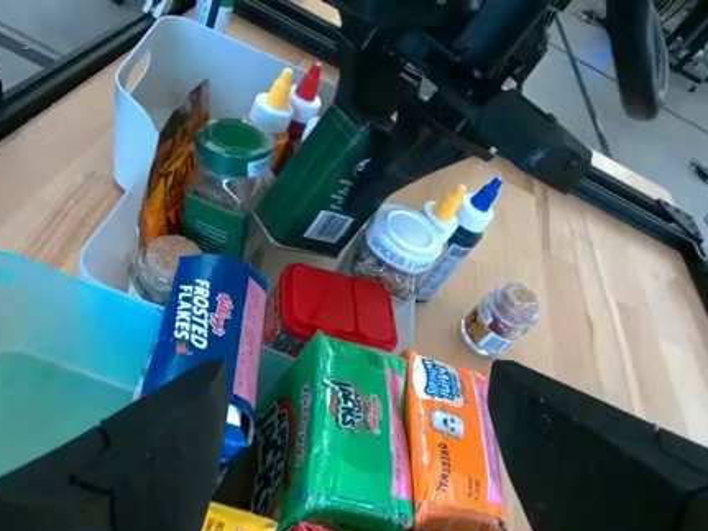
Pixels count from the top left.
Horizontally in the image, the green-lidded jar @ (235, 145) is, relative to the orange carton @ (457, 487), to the left.
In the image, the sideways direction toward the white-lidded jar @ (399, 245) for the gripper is right.
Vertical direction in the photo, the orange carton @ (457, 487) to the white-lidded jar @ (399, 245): up.
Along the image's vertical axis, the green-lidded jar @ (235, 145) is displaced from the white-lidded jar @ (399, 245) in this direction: up.
